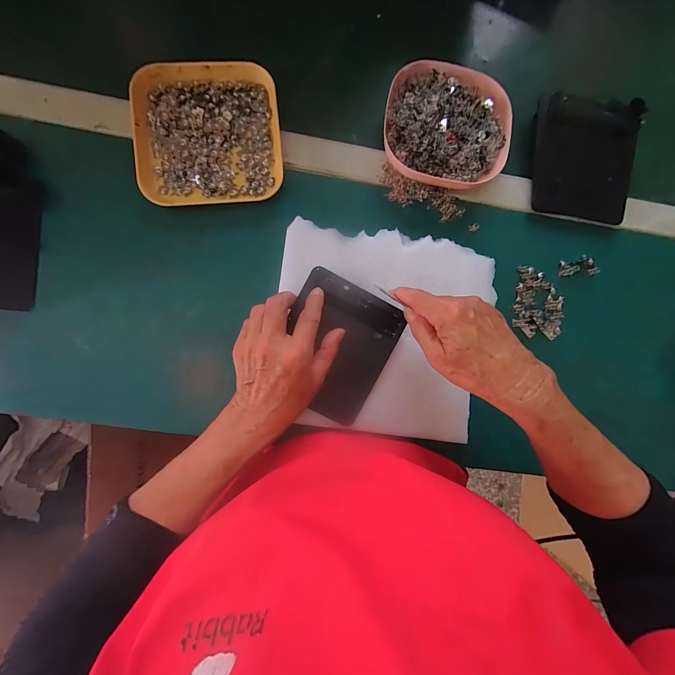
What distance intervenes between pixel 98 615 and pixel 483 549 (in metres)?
0.279

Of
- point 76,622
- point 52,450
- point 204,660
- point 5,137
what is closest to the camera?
point 204,660

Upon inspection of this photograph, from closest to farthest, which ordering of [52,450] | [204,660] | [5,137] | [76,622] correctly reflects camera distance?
1. [204,660]
2. [76,622]
3. [5,137]
4. [52,450]

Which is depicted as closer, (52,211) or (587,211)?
(52,211)

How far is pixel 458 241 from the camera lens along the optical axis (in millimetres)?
340

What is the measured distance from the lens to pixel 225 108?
12.68 inches

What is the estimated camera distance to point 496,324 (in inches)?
9.60

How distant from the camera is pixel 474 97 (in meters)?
0.329

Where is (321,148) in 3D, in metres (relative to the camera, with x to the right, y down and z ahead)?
(-0.017, -0.209, 0.336)

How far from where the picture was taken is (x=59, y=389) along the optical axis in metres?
0.313

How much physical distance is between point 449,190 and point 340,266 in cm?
15.0

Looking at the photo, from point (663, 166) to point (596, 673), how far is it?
0.540m

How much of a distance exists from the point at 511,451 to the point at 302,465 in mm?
231

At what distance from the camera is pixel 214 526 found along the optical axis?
0.223 meters

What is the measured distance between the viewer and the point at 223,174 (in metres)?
0.323

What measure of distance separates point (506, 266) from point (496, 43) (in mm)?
274

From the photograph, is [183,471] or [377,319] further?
[377,319]

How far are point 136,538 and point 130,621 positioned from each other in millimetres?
70

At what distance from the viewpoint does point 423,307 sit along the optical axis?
26.6cm

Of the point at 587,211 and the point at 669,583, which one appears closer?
the point at 669,583

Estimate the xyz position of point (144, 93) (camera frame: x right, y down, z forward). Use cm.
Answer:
(-19.9, -25.2, 31.3)

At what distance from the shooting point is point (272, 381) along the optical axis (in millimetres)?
260

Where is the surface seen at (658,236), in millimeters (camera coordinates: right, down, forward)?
(386, -121, 364)
